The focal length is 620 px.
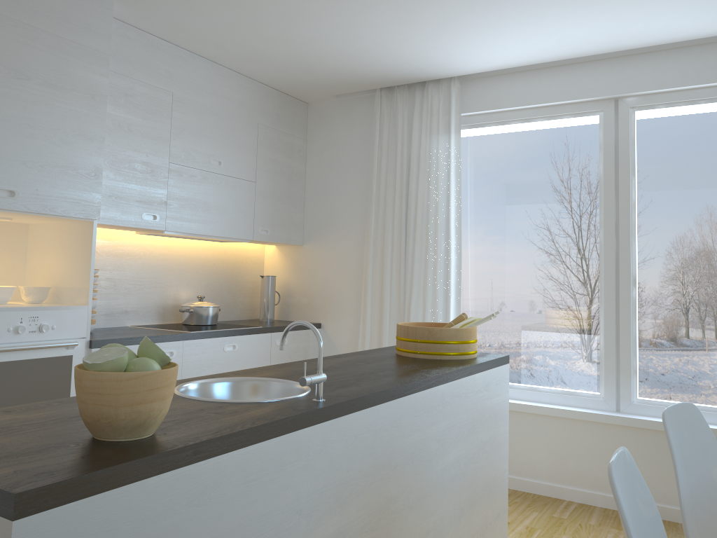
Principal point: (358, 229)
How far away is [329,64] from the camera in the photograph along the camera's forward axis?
13.4ft

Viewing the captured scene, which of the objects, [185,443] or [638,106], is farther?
[638,106]

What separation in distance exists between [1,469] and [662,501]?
355cm

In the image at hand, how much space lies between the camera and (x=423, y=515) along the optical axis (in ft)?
7.00

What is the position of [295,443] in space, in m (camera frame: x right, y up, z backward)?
(-0.15, -0.52, -1.52)

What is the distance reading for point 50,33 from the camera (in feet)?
9.55

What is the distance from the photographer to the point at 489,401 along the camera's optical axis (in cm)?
272

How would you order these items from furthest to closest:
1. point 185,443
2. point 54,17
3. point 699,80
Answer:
point 699,80, point 54,17, point 185,443

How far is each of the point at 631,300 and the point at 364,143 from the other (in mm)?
2165

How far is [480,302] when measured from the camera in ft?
13.9

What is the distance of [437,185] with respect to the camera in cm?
427

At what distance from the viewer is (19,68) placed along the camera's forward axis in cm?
278

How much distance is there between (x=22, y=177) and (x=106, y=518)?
7.08ft

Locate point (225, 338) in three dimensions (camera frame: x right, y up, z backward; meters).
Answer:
(-0.83, -0.68, -3.88)

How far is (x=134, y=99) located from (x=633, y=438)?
348 cm

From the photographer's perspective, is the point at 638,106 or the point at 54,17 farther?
the point at 638,106

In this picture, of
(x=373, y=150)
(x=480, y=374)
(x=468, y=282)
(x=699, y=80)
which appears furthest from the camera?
(x=373, y=150)

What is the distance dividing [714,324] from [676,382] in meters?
0.40

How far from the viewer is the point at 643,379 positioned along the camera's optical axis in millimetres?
3674

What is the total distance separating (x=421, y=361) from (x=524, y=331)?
1.66 m

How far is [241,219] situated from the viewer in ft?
14.2

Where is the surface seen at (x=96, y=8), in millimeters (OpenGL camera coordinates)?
(-1321, 1117, -3123)

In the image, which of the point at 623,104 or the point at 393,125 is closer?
the point at 623,104
